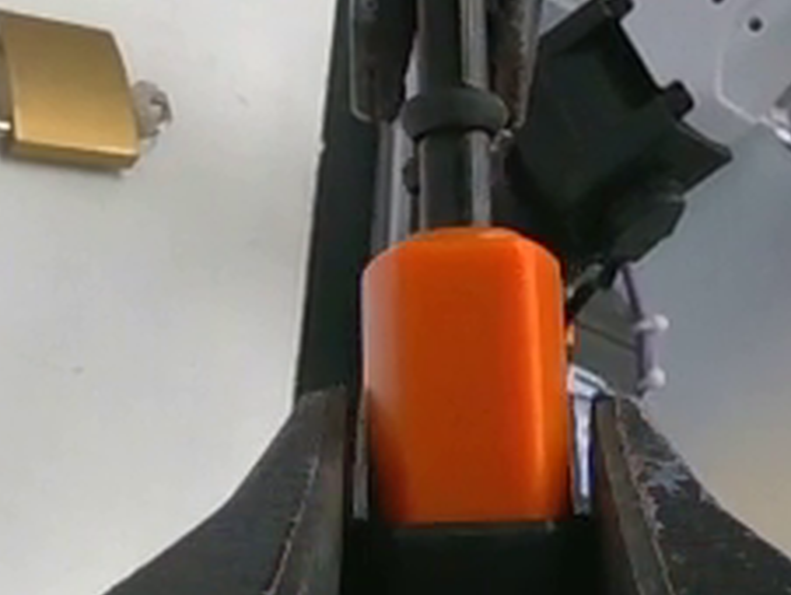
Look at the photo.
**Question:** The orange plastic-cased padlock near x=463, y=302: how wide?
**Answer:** About 1.8 centimetres across.

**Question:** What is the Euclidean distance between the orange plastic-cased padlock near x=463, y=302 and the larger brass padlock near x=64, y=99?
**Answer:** About 44.1 centimetres apart.

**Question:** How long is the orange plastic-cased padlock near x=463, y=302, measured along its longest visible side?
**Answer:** Somewhere around 2.6 centimetres.

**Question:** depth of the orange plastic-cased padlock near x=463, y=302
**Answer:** Roughly 12.4 centimetres from the viewpoint.

